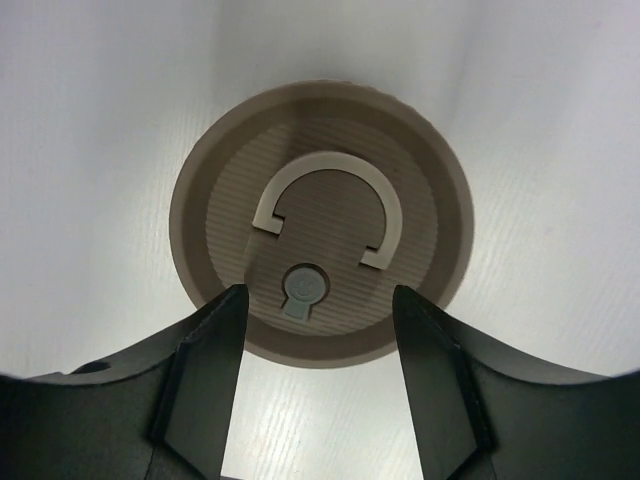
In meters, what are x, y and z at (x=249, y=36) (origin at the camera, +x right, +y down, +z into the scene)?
(-0.034, -0.094, 0.177)

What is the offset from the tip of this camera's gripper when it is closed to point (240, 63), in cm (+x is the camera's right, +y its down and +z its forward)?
(-3.7, -10.3, 3.1)

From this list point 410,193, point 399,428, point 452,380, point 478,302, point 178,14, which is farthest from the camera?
point 399,428

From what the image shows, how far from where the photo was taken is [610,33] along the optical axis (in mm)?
177

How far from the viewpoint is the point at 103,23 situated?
174 mm

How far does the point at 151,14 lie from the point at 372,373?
225mm

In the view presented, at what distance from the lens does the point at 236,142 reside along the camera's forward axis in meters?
0.13

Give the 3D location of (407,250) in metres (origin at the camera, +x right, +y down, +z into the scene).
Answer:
(0.030, 0.002, 0.140)

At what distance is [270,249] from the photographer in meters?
0.14

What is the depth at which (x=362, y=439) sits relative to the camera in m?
0.27

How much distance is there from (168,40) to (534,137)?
18.1 centimetres

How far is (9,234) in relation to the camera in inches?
8.27

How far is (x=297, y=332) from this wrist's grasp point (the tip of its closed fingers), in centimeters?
1.8

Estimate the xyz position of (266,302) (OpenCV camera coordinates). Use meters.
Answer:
(-0.022, 0.022, 0.147)

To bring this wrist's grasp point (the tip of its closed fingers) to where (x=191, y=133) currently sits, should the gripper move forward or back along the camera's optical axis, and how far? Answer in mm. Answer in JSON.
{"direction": "forward", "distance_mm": 43}

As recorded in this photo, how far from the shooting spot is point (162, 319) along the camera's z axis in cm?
23.0

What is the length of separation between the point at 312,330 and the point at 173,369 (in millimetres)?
78

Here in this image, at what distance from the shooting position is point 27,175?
19.9 centimetres

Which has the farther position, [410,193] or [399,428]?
[399,428]

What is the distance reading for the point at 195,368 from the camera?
91mm

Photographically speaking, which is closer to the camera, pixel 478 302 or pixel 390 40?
pixel 390 40

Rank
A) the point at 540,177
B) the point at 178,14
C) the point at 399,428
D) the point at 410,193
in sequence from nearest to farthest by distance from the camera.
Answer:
the point at 410,193
the point at 178,14
the point at 540,177
the point at 399,428

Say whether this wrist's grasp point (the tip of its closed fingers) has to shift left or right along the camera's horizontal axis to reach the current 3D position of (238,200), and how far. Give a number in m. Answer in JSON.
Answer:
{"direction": "left", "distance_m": 0.028}

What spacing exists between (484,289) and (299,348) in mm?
125

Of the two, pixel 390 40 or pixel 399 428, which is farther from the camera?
pixel 399 428

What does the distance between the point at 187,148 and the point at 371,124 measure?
0.352 ft

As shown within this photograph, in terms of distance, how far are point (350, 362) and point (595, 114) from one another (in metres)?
0.17
